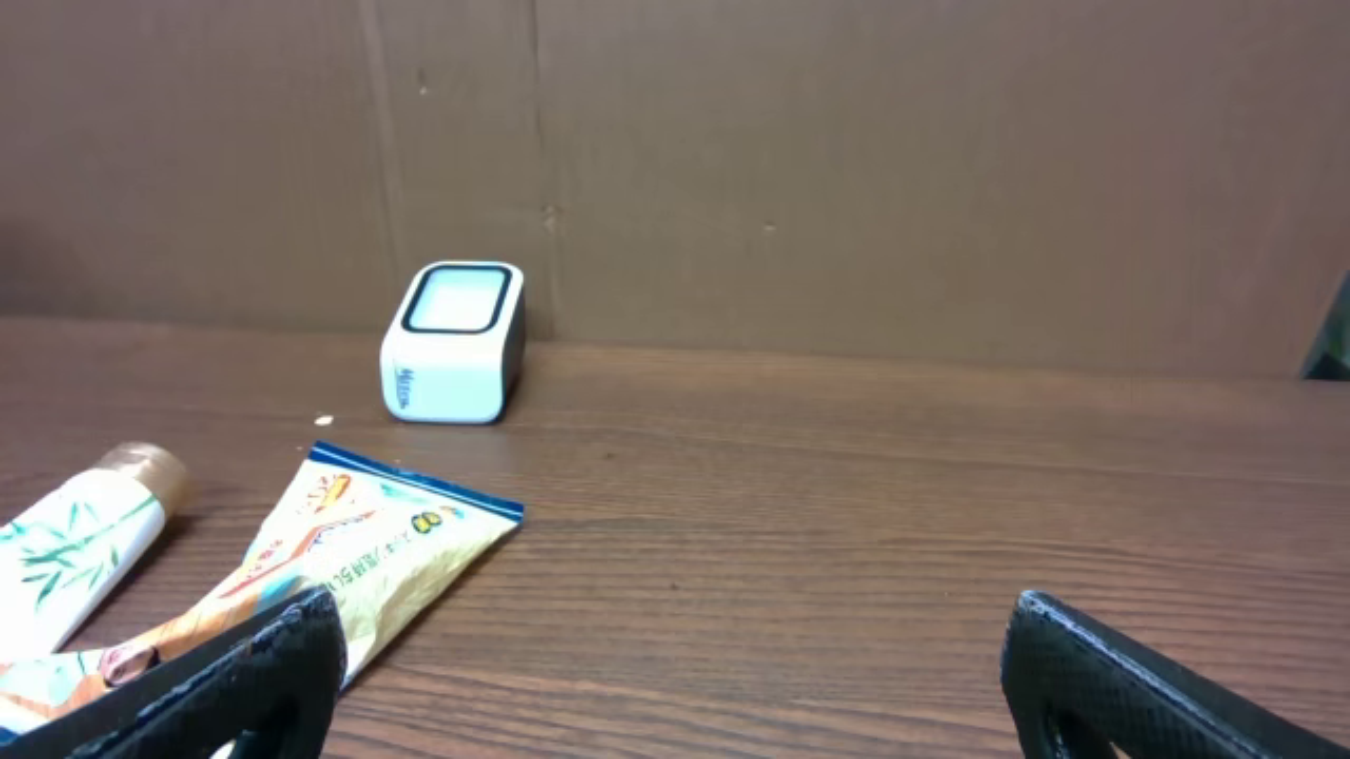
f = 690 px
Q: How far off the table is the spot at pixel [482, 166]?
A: It's 16.0 cm up.
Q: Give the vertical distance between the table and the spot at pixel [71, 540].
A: Its height is 3.8 cm.
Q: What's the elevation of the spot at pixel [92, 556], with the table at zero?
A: Its height is 2.9 cm.
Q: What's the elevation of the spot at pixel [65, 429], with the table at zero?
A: It's 0.0 cm up.
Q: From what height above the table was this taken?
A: It's 25.4 cm up.
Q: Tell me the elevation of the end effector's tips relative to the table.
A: The tips are 18.2 cm up.
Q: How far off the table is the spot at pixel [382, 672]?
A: It's 0.0 cm up.
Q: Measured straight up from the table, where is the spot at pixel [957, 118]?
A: It's 20.7 cm up.
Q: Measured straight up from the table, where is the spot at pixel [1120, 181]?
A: Its height is 16.2 cm.
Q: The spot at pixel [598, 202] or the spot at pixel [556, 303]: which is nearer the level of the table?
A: The spot at pixel [556, 303] is lower.
